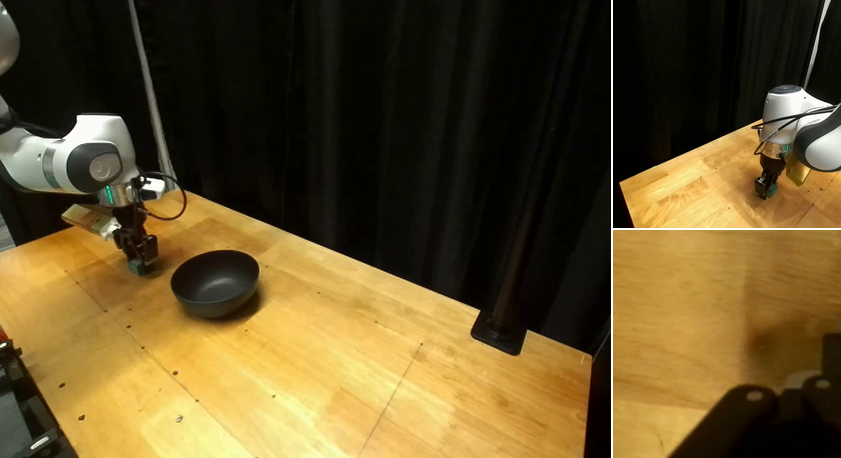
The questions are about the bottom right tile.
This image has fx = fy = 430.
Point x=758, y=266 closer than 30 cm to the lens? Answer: Yes.
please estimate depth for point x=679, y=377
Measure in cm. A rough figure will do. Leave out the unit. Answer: 17
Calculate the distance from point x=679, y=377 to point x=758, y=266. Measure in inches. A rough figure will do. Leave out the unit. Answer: 2
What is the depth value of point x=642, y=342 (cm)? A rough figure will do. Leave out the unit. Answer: 17
